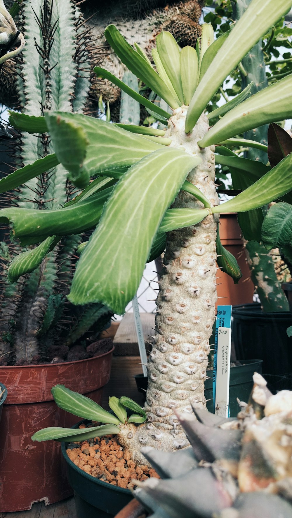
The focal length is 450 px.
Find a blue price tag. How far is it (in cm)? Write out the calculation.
Position in the image: (220, 323)
Edges: (214, 407), (224, 305)
Apparent span = sqrt((224 - 214)^2 + (407 - 305)^2) = 102 px
Actual span ≈ 12.0 cm
Depth = focal length * actual span / apparent span = 450 * 12.0 / 102 = 52.9 cm
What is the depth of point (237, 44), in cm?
43.6
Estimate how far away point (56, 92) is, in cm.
76.6
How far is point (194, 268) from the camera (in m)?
0.483
